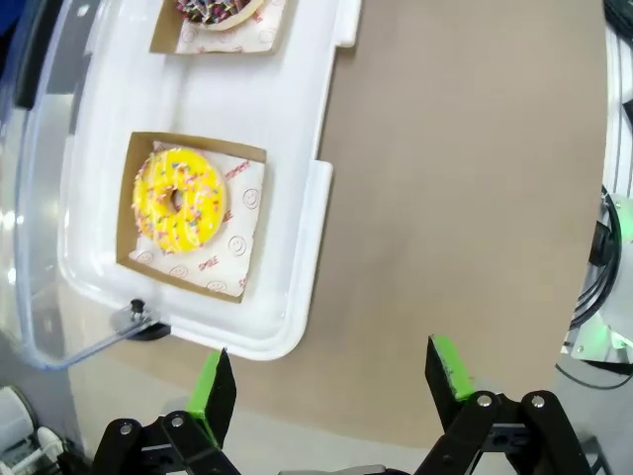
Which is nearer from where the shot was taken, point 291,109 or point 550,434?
point 550,434

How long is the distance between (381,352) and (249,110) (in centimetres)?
25.0

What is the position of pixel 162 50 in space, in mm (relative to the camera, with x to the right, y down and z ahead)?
(-148, -184, 289)

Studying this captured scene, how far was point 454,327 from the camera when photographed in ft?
0.985

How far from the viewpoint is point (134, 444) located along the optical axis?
0.262ft

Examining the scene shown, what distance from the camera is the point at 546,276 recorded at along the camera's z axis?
0.278 metres

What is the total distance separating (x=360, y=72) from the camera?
0.939 ft

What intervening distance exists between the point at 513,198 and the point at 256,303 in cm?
24.8

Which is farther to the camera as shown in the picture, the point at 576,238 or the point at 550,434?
the point at 576,238

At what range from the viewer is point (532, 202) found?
0.895ft

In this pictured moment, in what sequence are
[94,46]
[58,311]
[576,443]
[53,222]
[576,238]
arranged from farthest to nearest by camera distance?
1. [58,311]
2. [53,222]
3. [94,46]
4. [576,238]
5. [576,443]

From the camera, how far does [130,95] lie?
325 mm

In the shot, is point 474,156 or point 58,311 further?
point 58,311

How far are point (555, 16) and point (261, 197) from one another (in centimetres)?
34.0

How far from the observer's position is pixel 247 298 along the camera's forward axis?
32.2 cm

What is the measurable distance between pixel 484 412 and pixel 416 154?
238mm

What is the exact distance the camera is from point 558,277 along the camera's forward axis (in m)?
0.276

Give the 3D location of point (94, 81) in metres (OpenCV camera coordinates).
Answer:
(-0.253, -0.184, 0.325)

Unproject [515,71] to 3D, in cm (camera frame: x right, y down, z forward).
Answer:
(17.8, -15.2, 25.9)

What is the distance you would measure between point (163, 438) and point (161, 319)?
260 mm

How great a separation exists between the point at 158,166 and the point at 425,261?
9.74 inches

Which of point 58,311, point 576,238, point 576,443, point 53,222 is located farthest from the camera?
point 58,311

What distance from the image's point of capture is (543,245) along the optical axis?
0.904ft
